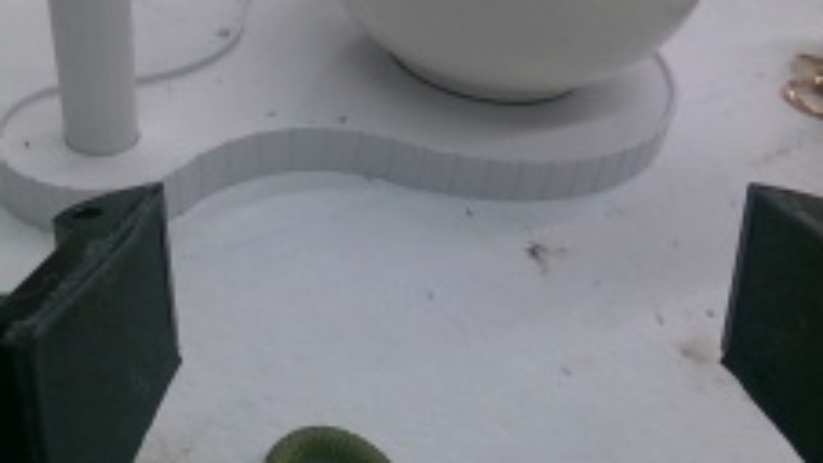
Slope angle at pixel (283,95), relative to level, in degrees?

2°

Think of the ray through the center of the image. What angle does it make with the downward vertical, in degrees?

52°

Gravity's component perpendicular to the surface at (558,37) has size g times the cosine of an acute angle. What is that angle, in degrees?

71°

